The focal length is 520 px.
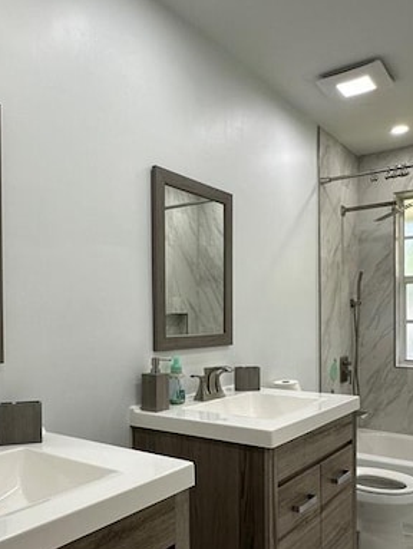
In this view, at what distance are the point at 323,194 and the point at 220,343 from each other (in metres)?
1.55

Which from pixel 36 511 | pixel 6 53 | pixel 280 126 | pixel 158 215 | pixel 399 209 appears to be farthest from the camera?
pixel 399 209

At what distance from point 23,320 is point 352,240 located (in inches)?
120

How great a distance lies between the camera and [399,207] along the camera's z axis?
12.0ft

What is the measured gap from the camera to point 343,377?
366 cm

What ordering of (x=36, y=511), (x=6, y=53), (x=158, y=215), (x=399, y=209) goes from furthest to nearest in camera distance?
(x=399, y=209)
(x=158, y=215)
(x=6, y=53)
(x=36, y=511)

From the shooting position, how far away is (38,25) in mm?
1629

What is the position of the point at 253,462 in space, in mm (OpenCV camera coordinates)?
(137, 565, 1483)

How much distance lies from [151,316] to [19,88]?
870mm

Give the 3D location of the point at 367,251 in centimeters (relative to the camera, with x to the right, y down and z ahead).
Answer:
(124, -15, 406)

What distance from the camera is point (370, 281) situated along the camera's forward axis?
4.04 metres

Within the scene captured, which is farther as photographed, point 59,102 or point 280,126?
point 280,126

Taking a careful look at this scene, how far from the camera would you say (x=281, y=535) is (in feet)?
4.97

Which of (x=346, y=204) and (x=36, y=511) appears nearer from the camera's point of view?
(x=36, y=511)

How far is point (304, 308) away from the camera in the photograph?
316 centimetres

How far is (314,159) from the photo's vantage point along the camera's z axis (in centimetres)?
337

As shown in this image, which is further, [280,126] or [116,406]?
[280,126]

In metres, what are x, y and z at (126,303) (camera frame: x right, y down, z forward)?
(-0.29, 0.11, 1.84)

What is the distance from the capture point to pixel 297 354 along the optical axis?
9.92 ft

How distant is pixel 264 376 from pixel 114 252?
124 centimetres

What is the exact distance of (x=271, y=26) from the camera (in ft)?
7.74

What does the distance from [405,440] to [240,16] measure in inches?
118

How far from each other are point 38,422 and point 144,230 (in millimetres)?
846
